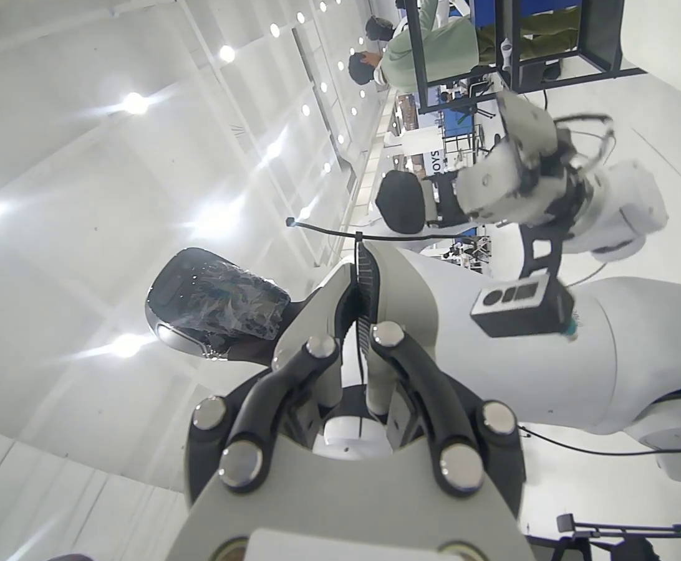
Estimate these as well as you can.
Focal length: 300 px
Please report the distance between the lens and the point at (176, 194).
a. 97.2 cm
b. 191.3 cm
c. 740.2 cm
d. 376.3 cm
d. 376.3 cm
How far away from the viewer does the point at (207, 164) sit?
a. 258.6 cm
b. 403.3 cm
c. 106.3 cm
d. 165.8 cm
b. 403.3 cm
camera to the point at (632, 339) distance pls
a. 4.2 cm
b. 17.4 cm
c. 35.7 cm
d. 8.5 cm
c. 35.7 cm
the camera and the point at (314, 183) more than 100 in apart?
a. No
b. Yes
b. Yes
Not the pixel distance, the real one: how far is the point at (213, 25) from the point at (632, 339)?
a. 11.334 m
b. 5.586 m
b. 5.586 m
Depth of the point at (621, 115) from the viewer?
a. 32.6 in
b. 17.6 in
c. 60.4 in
c. 60.4 in
